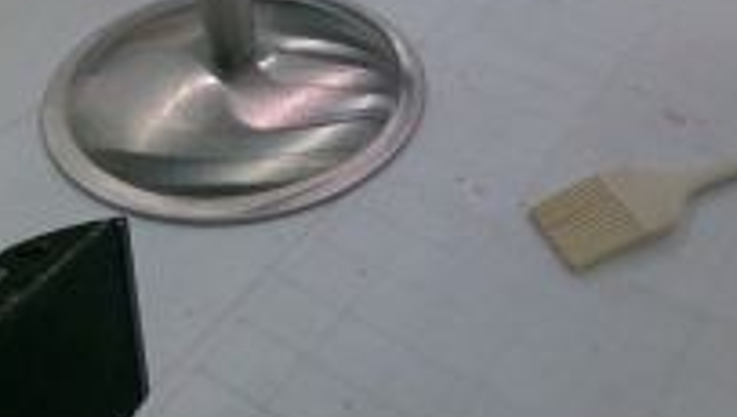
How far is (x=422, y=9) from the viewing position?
1.191 ft

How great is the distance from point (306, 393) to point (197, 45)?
16.6 cm

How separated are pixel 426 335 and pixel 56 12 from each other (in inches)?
9.30

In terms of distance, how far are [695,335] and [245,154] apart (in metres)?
0.166

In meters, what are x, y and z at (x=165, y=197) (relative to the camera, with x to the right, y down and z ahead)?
(-0.069, -0.004, 0.277)

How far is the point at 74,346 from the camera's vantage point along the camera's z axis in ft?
0.272

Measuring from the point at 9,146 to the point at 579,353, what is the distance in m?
0.218

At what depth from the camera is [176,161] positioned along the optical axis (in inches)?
11.34

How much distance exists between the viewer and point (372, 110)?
0.307 m

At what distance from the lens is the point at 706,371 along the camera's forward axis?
227 mm

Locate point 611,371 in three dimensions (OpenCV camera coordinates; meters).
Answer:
(0.072, 0.048, 0.228)

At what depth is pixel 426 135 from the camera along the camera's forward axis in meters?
0.303

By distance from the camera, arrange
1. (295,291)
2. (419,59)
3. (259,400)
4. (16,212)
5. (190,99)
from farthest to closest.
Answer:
(419,59) → (190,99) → (16,212) → (295,291) → (259,400)

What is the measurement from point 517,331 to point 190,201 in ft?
0.389

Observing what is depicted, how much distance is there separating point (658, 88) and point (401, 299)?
6.02 inches

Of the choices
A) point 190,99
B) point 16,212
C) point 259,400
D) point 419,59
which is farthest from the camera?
point 419,59

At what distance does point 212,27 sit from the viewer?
0.298 m

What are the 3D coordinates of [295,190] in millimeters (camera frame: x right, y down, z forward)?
(-25, -6, 278)

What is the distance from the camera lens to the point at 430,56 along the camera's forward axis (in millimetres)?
338

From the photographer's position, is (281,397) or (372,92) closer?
(281,397)

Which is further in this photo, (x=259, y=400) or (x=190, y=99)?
(x=190, y=99)

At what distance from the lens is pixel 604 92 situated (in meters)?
0.319
